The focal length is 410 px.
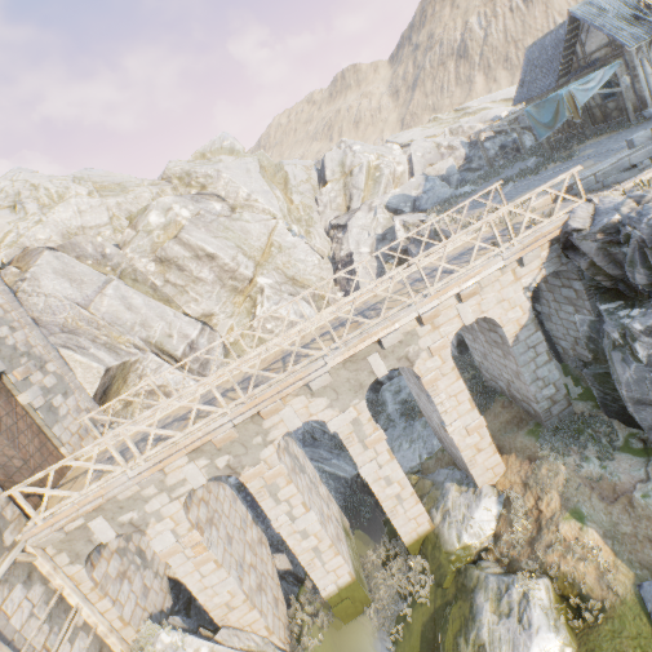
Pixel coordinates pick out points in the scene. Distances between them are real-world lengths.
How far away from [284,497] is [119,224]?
21575mm

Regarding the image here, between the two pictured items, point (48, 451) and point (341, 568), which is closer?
point (341, 568)

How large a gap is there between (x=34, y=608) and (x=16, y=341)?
857cm

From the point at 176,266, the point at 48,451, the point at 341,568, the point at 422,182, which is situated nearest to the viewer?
the point at 341,568

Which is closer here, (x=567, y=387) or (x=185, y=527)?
(x=185, y=527)

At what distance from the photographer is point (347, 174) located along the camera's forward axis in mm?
32023

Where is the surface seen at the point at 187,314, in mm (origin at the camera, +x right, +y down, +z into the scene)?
(-8307, -819, 25778)

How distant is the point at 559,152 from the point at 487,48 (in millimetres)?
70272

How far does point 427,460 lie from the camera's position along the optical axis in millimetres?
16957

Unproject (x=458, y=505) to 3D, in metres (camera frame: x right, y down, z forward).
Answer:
(4.43, 5.86, 13.81)

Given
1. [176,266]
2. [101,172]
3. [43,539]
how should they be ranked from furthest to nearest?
1. [101,172]
2. [176,266]
3. [43,539]

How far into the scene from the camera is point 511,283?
12.3 meters

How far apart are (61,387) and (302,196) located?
72.6ft

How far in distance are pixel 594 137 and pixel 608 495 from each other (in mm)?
19394

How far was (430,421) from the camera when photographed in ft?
53.6

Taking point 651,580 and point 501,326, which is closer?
point 651,580

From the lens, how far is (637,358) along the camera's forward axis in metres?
10.2

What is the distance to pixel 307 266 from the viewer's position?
29.2 m

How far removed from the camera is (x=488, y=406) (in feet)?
53.8

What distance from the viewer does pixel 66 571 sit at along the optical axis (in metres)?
12.4

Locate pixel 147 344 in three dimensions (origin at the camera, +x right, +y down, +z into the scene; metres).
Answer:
(-9.16, 0.83, 22.25)

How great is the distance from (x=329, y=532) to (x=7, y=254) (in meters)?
20.7

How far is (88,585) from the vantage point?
41.2 ft
